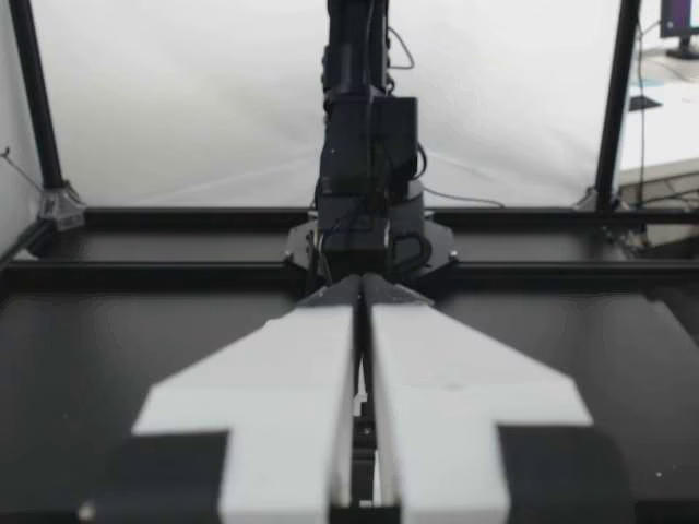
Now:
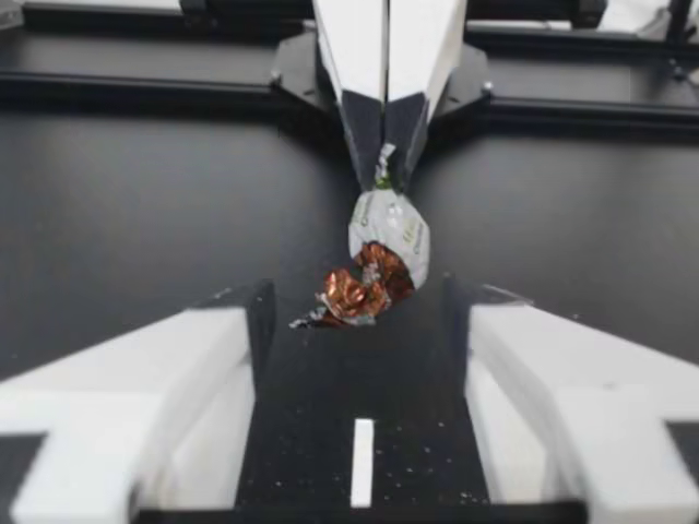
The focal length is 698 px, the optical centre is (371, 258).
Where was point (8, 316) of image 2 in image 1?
[91, 441]
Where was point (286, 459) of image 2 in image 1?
out of view
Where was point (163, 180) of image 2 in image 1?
[203, 337]
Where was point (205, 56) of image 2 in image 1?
[230, 242]
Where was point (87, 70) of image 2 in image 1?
[137, 258]
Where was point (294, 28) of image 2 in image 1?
[301, 218]
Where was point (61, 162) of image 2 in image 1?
[122, 327]
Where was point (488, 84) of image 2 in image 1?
[454, 252]
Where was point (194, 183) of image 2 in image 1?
[228, 339]
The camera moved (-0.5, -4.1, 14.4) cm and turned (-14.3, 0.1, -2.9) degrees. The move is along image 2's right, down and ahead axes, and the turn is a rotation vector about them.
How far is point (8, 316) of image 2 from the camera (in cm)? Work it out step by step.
Match in image 1: (91, 441)
Lens distortion: small
Without the rotation = (91, 441) rotated by (14.3, -0.1, 2.9) degrees = (94, 249)
Parallax in x = 94 − 8 = 86 px
Pixels from centre = 94 − 371 = -277 px
Depth = (focal length × move right − pixels from centre × move ahead) / parallax = (698 × (-0.5) − (-277) × 14.4) / 86 = (-349 − (-3988.8)) / 86 = 3639.8 / 86 = 42.3 cm
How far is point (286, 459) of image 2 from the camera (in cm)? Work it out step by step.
Match in image 1: out of view, so can't triangulate
Depth by eye ≈ 34.6 cm
